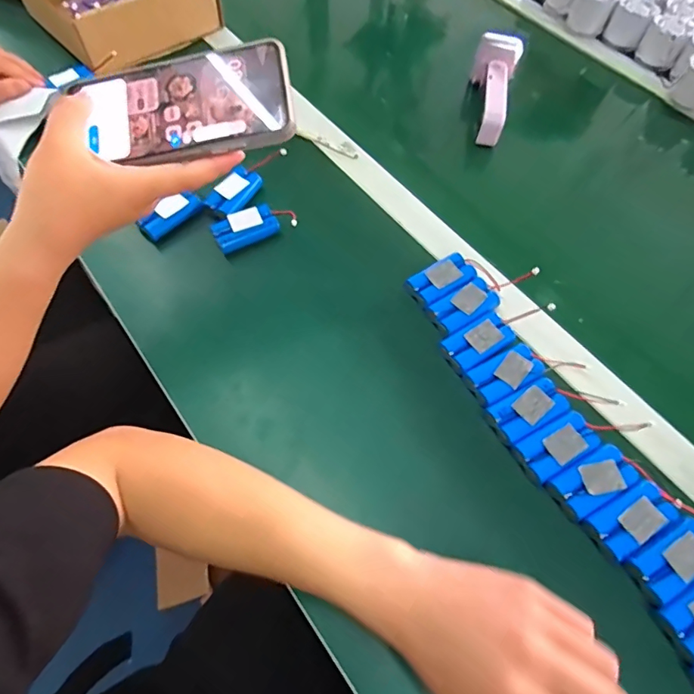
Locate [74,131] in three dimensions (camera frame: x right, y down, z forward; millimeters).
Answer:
(-177, -140, 299)

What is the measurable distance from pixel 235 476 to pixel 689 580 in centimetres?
33.8

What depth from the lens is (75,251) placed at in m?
0.336

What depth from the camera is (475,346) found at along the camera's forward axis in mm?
421

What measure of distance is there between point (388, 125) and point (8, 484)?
137.3cm

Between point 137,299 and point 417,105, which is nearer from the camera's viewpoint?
point 137,299

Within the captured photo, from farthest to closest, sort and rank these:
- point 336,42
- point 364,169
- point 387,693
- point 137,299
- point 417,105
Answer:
point 417,105
point 336,42
point 364,169
point 137,299
point 387,693

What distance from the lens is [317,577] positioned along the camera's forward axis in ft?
1.015

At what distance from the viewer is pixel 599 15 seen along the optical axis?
682 millimetres

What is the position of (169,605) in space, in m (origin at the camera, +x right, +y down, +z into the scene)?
(-0.333, 0.484, 0.863)

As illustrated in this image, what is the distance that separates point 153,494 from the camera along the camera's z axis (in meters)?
0.317

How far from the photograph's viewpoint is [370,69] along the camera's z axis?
123.3 centimetres

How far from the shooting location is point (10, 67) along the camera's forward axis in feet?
1.915

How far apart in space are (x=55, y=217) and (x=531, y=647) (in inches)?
15.27

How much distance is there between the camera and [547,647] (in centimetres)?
23.6

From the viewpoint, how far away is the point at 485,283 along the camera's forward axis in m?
0.457

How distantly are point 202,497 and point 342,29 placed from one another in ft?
4.139

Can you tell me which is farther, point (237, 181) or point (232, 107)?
point (237, 181)

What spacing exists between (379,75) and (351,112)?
13.2 centimetres

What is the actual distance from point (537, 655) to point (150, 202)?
36.4cm

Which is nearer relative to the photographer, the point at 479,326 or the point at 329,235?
the point at 479,326

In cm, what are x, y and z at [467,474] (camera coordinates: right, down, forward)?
(10.9, 11.5, 41.5)

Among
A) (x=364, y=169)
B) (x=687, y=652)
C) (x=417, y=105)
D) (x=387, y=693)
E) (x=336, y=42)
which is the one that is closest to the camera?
(x=687, y=652)
